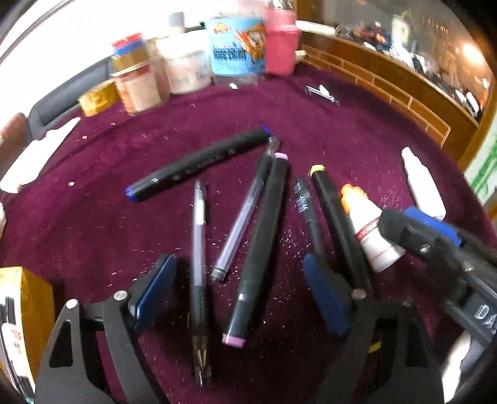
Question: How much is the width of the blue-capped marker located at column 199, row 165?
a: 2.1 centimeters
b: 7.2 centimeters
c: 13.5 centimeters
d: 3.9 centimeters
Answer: a

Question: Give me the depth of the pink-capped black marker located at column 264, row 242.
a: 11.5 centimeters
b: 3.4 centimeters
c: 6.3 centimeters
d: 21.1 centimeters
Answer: a

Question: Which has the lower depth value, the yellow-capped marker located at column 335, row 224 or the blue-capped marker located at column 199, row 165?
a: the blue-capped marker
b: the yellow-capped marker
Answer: b

